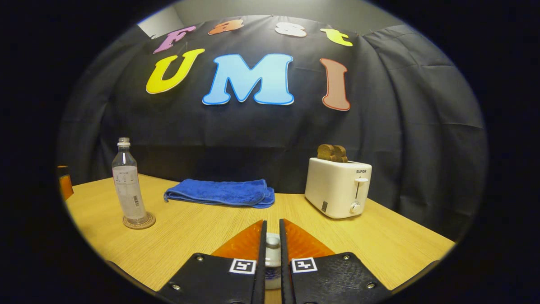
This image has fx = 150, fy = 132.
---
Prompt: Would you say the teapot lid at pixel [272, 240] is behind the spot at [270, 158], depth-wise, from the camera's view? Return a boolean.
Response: False

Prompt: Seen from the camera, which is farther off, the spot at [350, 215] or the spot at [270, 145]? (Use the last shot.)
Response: The spot at [270, 145]

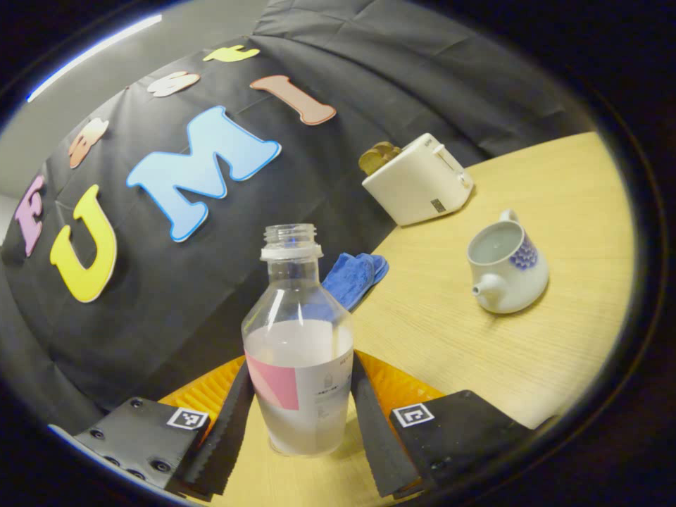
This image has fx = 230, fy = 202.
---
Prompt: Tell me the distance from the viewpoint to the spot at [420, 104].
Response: 24.2 inches

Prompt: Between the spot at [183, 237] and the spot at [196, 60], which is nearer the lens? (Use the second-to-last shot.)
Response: The spot at [183, 237]

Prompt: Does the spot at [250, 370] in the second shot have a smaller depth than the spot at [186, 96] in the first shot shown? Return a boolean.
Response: True

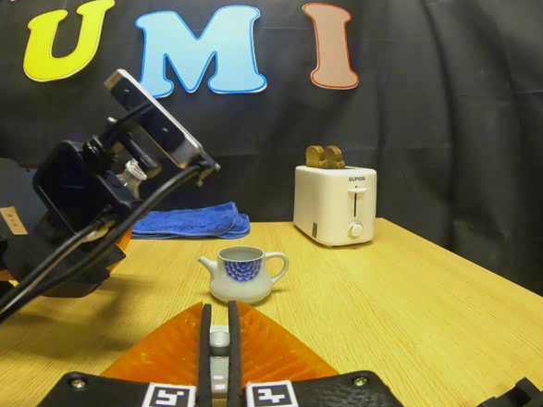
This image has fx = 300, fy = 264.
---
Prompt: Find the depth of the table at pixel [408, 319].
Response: 11.3 inches

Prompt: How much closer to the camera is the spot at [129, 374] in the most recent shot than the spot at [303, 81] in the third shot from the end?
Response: 17.5 inches

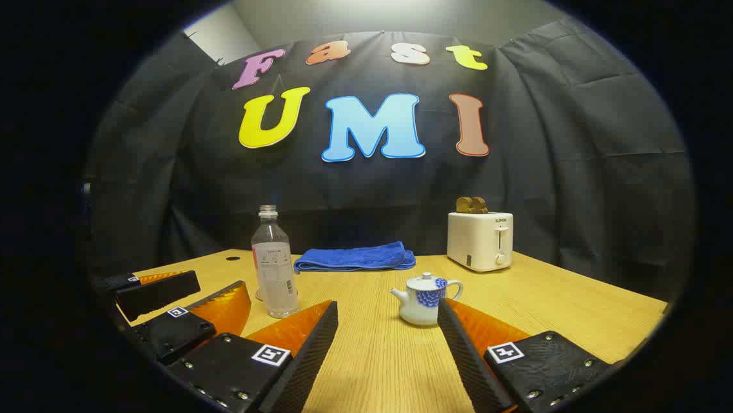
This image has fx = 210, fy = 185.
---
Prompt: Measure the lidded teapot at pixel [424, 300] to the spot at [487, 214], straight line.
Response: 12.8 inches

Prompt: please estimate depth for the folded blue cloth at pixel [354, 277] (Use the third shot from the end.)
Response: 19.2 inches

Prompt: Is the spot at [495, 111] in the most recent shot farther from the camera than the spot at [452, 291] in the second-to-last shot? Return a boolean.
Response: True

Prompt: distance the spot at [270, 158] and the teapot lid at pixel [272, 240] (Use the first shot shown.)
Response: 17.0 inches

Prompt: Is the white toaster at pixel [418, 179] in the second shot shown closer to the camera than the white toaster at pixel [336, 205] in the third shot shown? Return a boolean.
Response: True

